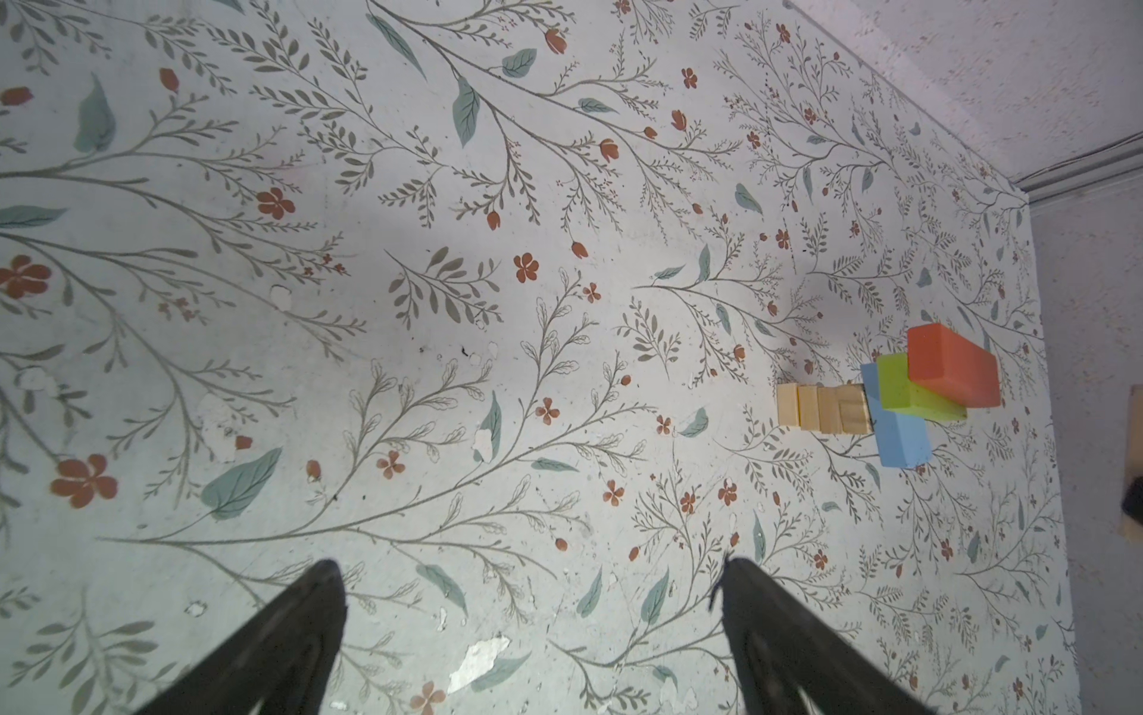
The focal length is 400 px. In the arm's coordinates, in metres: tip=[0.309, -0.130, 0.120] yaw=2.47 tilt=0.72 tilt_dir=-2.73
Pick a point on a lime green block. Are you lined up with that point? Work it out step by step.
Lime green block: at (906, 398)
Spot straight below the gripper: (445, 499)
Gap right in the image: about 0.239 m
Gap up in the image: about 0.045 m
Image right, in the arm's axes = (cos(yaw), sin(yaw)) = (cos(2.47), sin(2.47)) = (-0.783, 0.622)
Image up, in the arm's axes = (-sin(yaw), cos(yaw)) = (-0.622, -0.783)
Move = gap right * image right + gap up * image up = 0.239 * (-0.783, 0.622) + 0.045 * (-0.622, -0.783) = (-0.215, 0.113) m
New position = tip + move = (0.309, -0.130) + (-0.215, 0.113) = (0.094, -0.017) m
Length of the move = sqrt((-0.215)^2 + 0.113^2) = 0.243 m
Lined up (within 0.02 m)? 0.243 >= 0.02, so no
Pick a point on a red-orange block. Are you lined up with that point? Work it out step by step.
Red-orange block: at (954, 368)
Spot straight below the gripper: (445, 499)
Gap right in the image: about 0.249 m
Gap up in the image: about 0.060 m
Image right, in the arm's axes = (cos(yaw), sin(yaw)) = (cos(2.47), sin(2.47)) = (-0.783, 0.622)
Image up, in the arm's axes = (-sin(yaw), cos(yaw)) = (-0.622, -0.783)
Move = gap right * image right + gap up * image up = 0.249 * (-0.783, 0.622) + 0.060 * (-0.622, -0.783) = (-0.232, 0.108) m
New position = tip + move = (0.309, -0.130) + (-0.232, 0.108) = (0.077, -0.022) m
Length of the move = sqrt((-0.232)^2 + 0.108^2) = 0.256 m
Lined up (within 0.02 m)? 0.256 >= 0.02, so no
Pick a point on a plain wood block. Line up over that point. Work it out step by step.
Plain wood block: at (807, 391)
Spot straight below the gripper: (445, 499)
Gap right in the image: about 0.251 m
Gap up in the image: about 0.054 m
Image right, in the arm's axes = (cos(yaw), sin(yaw)) = (cos(2.47), sin(2.47)) = (-0.783, 0.622)
Image up, in the arm's axes = (-sin(yaw), cos(yaw)) = (-0.622, -0.783)
Move = gap right * image right + gap up * image up = 0.251 * (-0.783, 0.622) + 0.054 * (-0.622, -0.783) = (-0.230, 0.114) m
New position = tip + move = (0.309, -0.130) + (-0.230, 0.114) = (0.079, -0.016) m
Length of the move = sqrt((-0.230)^2 + 0.114^2) = 0.257 m
Already lined up (within 0.02 m)? 0.257 >= 0.02, so no
